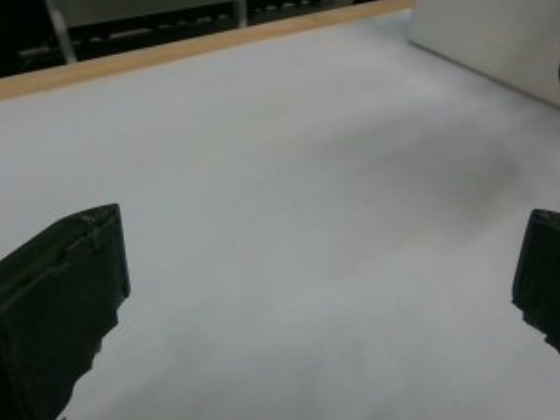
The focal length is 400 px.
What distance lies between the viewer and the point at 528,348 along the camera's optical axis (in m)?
0.185

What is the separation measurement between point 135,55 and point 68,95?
14.0 centimetres

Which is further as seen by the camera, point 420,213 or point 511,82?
point 511,82

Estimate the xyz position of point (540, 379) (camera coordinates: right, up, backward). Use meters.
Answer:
(0.117, -0.076, -0.175)

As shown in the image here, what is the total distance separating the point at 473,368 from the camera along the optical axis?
6.99 inches

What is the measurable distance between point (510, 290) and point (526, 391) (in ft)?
0.183

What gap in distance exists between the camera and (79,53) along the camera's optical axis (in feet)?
6.126

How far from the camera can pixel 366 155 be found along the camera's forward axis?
0.293 metres

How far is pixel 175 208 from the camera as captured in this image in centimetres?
24.8

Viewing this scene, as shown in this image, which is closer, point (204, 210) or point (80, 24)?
point (204, 210)

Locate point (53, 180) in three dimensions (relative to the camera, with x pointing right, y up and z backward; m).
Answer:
(-0.151, 0.020, -0.264)

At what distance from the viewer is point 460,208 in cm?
25.4

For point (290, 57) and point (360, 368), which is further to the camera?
point (290, 57)

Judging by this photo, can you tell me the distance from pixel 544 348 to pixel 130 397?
7.48 inches

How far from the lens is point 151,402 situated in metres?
0.164

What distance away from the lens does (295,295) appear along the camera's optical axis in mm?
203

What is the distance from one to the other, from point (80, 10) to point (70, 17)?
4.9 cm
